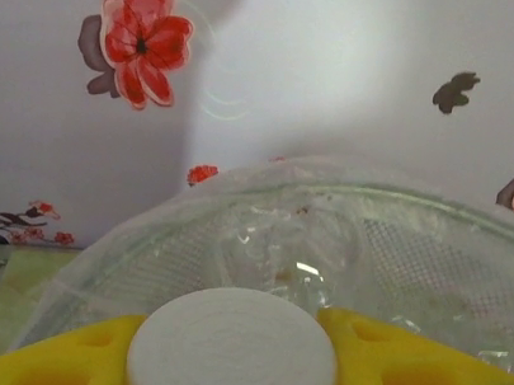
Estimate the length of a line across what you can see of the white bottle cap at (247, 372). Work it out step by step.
True span ≈ 2.9 cm
Opposite edges: (128, 372), (335, 372)
Apparent span = 335 - 128 = 207 px
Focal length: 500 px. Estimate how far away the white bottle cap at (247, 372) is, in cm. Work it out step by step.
Distance = focal length * true span / apparent span = 500 * 2.9 / 207 = 7.0 cm
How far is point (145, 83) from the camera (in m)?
0.42
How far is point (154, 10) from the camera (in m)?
0.38
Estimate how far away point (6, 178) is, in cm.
48.4
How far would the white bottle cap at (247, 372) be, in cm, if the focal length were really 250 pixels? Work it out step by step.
Distance = focal length * true span / apparent span = 250 * 2.9 / 207 = 3.5 cm
